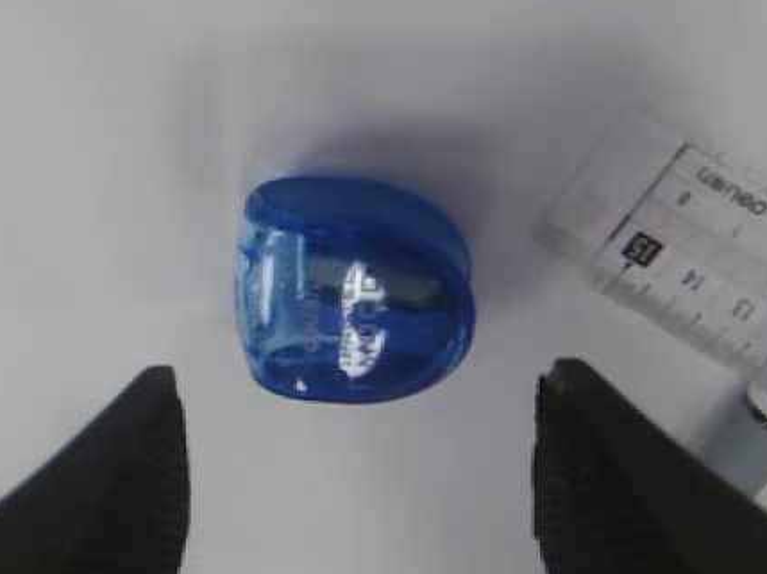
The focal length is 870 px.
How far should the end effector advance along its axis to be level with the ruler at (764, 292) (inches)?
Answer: about 0.8 inches
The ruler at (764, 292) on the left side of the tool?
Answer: no
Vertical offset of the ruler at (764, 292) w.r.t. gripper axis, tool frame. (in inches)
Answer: 0.1 inches up
